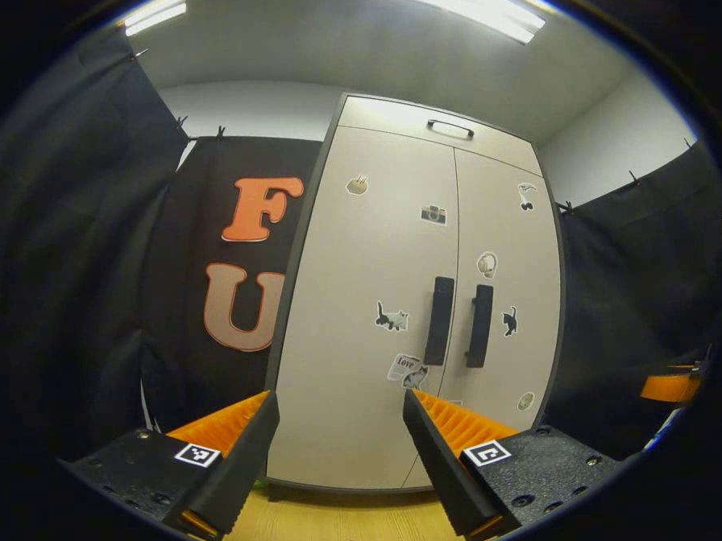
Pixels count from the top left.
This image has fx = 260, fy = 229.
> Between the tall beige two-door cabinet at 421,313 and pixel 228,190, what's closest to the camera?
the tall beige two-door cabinet at 421,313
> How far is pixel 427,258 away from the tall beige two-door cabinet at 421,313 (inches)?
4 in
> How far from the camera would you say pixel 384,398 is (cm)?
34 cm
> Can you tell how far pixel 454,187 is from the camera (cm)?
44 cm
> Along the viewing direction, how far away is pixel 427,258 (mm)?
396 mm
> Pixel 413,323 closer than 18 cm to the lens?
no
